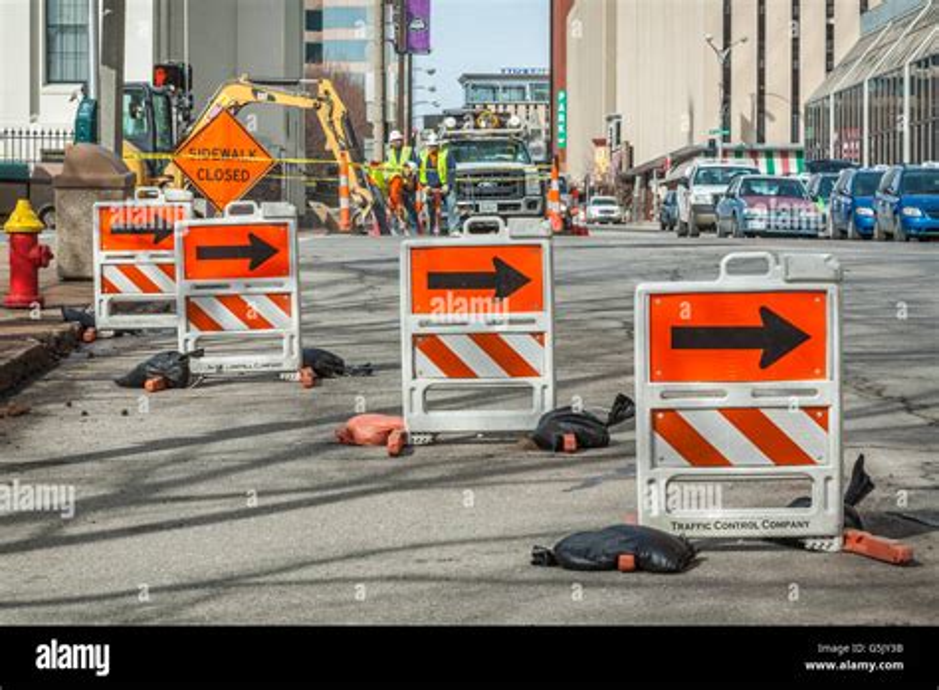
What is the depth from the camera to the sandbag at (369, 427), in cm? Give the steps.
Edges: (336, 429), (403, 429)
Actual span across the view: about 36.3 cm
Span in pixels = 403 - 336 = 67 px
Focal length: about 2190 px
Depth = focal length * actual span / span in pixels = 2190 * 36.3 / 67 = 1186.5 cm
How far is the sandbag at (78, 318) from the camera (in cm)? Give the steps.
Edges: (62, 316), (94, 319)
Actual span across the view: about 28.4 cm
Span in pixels = sqrt((94 - 62)^2 + (319 - 316)^2) = 32 px
Depth = focal length * actual span / span in pixels = 2190 * 28.4 / 32 = 1943.6 cm
